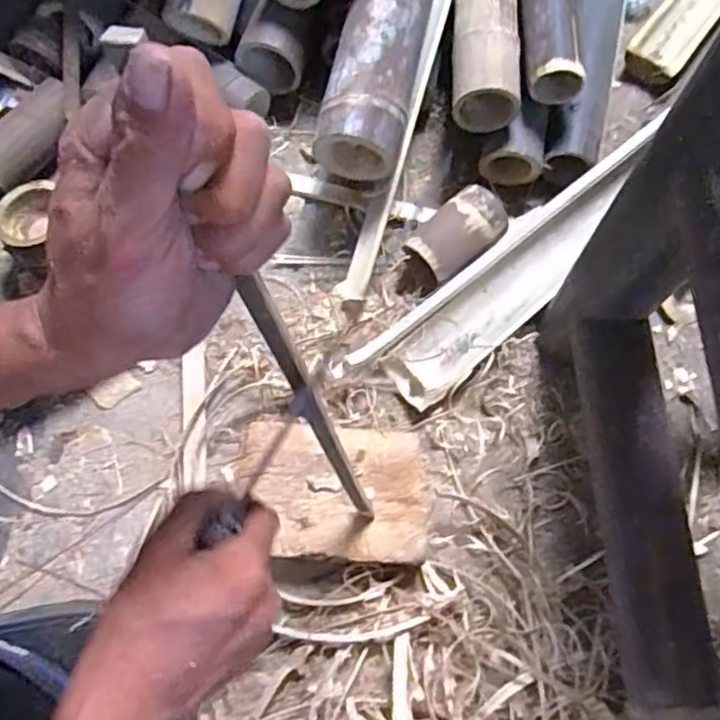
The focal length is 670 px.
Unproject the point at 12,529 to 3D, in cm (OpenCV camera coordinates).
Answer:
(-30.5, 14.7, 61.3)

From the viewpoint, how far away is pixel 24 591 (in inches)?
23.72

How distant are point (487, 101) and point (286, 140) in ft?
0.778

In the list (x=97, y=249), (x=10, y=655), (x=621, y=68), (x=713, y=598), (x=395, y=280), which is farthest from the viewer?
(x=621, y=68)

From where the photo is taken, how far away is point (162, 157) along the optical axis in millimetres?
206

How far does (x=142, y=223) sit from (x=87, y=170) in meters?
0.032

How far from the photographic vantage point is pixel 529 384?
66.4cm

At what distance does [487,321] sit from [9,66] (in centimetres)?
57.6

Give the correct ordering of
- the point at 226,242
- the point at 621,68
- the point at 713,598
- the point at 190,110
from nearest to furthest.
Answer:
the point at 190,110 → the point at 226,242 → the point at 713,598 → the point at 621,68

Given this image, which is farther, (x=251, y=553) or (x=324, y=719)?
(x=324, y=719)

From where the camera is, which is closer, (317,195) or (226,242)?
(226,242)

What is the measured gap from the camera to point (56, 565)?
0.610 meters

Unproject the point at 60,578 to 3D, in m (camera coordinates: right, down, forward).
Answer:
(-0.261, 0.189, 0.608)

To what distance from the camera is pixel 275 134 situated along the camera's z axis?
742 mm

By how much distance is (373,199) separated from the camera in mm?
682

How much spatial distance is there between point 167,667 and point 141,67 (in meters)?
0.265

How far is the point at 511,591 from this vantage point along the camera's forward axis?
23.86 inches

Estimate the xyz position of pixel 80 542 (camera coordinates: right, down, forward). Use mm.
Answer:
(-247, 160, 617)

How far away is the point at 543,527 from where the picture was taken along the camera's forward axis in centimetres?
62.5

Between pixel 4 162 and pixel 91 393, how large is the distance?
25.1cm

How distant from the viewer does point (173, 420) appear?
0.653m

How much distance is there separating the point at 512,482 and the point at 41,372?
1.524 feet
